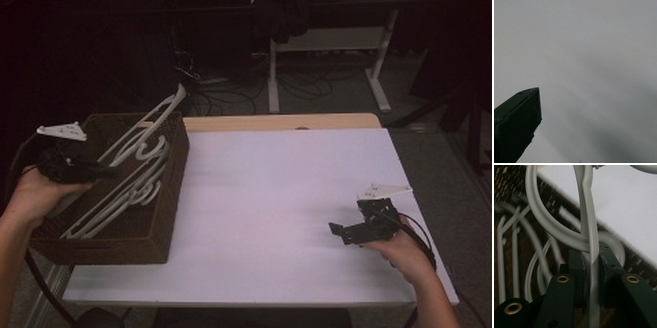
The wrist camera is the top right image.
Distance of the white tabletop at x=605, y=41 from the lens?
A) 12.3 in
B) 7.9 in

B

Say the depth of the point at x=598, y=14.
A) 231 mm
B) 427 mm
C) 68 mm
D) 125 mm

A

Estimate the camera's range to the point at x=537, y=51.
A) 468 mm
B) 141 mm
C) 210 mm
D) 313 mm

C

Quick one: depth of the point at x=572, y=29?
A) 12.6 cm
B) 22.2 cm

B

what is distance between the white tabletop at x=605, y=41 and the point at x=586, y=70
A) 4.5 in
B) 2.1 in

B

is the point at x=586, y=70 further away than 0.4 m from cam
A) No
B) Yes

A

